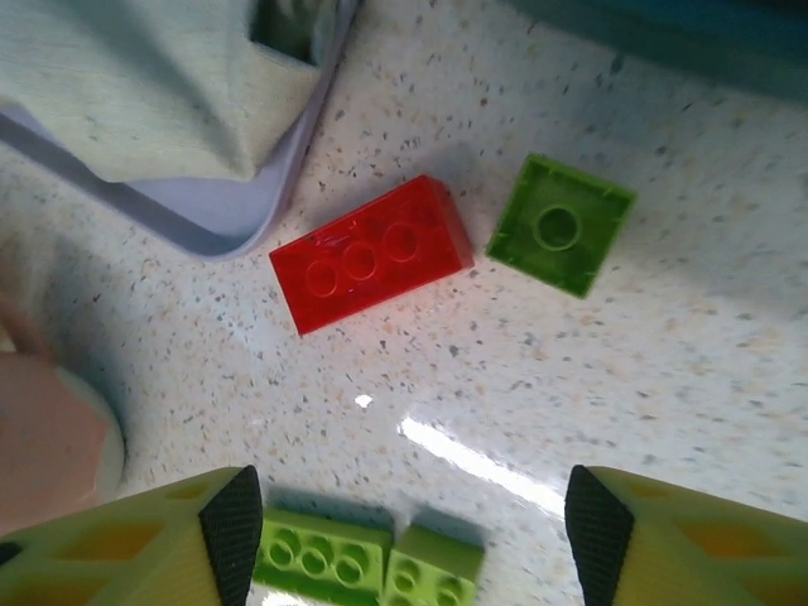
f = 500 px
<question>Turn this photo 90° to the right: does the small red plastic brick at pixel <405, 240> end up above or below the green brick at pixel <562, 217>?
(A) above (B) below</question>
<answer>(A) above</answer>
<question>From the viewpoint of someone standing in front of the camera but facing toward the lens, on which side, right or left, does the green brick at pixel <562, 217> sit relative to the small red plastic brick at pixel <405, 240>?
(A) right (B) left</question>
<answer>(B) left</answer>
